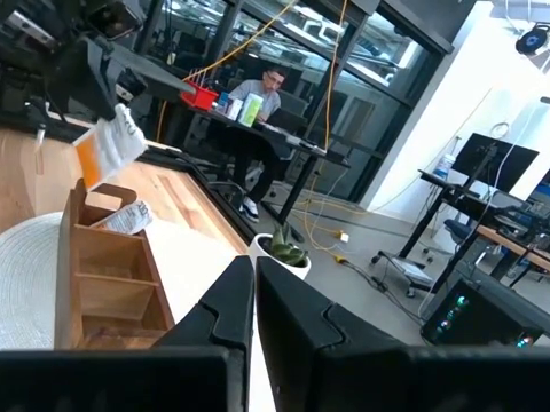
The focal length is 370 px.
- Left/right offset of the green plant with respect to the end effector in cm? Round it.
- 6 cm right
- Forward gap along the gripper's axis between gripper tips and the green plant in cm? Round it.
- 29 cm
